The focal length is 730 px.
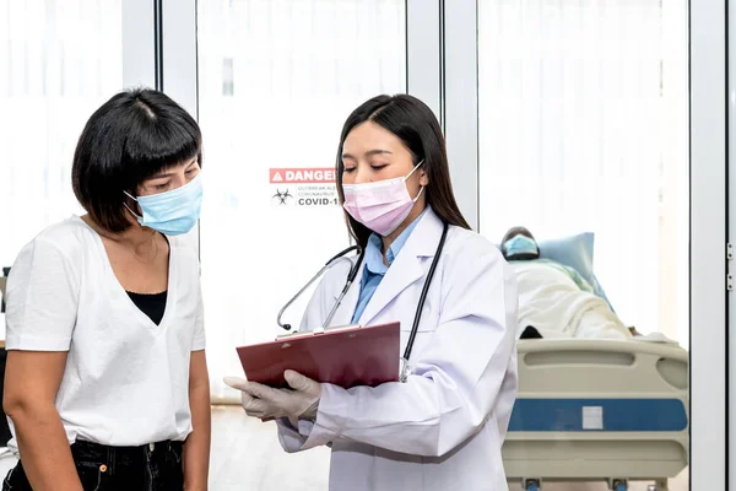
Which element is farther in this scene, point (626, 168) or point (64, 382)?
point (626, 168)

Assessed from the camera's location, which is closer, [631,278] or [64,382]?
[64,382]

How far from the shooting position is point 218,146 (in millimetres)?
2340

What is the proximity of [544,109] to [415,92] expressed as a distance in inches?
16.9

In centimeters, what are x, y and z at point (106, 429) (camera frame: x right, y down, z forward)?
(-43, 30, 121)

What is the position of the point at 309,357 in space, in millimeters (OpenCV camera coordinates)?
(-89, 171, 1118)

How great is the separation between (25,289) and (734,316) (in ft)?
6.95

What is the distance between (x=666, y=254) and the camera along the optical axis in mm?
2426

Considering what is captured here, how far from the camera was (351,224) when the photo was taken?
1583 millimetres

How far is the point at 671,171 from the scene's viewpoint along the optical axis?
7.93 ft

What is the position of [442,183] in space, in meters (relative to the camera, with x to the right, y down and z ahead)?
(0.14, -0.12, 1.42)

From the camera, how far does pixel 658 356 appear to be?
7.91 feet

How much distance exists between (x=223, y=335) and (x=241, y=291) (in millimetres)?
150

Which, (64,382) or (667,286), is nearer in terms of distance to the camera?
(64,382)

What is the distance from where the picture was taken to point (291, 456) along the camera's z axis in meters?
2.40

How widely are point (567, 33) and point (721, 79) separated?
20.4 inches

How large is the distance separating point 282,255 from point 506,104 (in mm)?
871

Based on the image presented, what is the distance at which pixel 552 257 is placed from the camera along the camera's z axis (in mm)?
2410

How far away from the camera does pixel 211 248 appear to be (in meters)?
2.36

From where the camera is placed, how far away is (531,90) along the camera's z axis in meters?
2.38

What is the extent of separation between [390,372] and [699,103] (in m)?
1.73
